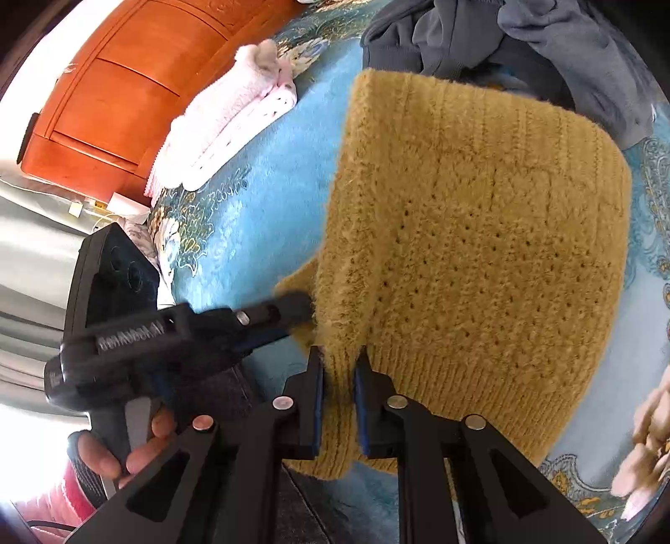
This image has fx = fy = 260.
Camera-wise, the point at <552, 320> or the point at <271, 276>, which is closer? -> the point at <552, 320>
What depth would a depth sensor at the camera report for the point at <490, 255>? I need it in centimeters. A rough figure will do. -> 12 cm
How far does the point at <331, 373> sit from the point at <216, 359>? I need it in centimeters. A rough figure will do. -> 6 cm
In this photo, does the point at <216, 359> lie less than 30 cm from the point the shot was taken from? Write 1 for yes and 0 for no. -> 1
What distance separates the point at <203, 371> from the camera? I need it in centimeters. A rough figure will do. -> 12 cm
